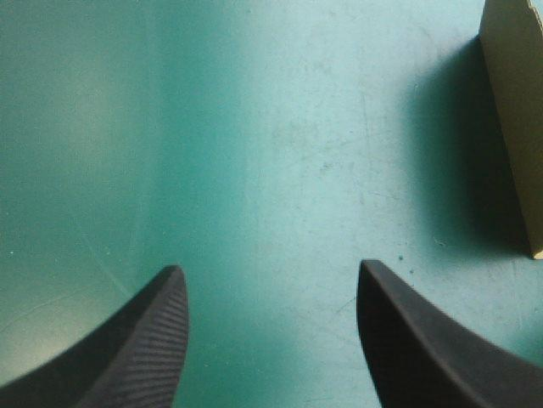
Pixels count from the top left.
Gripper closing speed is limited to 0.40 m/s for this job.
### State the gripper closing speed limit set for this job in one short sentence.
The gripper closing speed is limited to 0.40 m/s.

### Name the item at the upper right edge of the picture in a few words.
a tan, cardboard-like box or panel

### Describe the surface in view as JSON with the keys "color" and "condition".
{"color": "teal-green", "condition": "smooth with scuffs and scratches"}

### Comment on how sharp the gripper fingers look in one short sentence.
The gripper fingers look dark and somewhat blurry.

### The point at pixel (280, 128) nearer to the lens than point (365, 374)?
no

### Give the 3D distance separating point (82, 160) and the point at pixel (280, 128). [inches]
5.6in

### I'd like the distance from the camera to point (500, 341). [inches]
10.4in

